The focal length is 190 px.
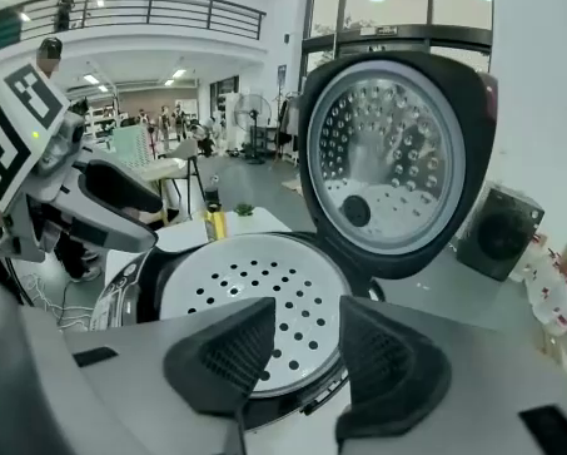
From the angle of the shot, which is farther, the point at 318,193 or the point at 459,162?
the point at 318,193

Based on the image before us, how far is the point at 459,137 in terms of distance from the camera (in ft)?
0.323

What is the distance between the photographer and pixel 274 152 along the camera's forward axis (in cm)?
418.5

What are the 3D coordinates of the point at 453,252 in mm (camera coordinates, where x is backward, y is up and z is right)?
(-1625, -338, 1868)

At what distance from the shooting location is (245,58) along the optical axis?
3333 mm

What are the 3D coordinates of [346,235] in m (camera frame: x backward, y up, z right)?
(-0.277, -0.013, 0.094)

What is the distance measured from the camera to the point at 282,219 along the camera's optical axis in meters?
2.167

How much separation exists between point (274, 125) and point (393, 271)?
4.334m

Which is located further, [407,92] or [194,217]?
[194,217]

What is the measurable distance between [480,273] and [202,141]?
20.284 feet

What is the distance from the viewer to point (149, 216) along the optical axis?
1.473 m

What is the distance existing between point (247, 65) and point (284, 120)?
2.487m

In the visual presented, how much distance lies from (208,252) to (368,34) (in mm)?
3781

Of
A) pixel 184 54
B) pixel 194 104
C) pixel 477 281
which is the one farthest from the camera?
pixel 194 104

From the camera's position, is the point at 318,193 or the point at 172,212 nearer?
the point at 318,193

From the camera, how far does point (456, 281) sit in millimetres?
1318

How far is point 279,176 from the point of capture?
3294 millimetres

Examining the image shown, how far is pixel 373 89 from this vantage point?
0.155 meters

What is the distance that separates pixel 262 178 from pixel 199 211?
53.55 inches

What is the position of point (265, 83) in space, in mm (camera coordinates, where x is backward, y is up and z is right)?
(-3751, 3374, -506)

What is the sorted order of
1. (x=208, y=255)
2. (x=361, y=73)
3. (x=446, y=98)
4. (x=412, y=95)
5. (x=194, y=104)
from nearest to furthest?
(x=446, y=98), (x=412, y=95), (x=361, y=73), (x=208, y=255), (x=194, y=104)

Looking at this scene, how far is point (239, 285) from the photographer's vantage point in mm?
291

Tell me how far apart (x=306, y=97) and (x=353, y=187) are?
150mm
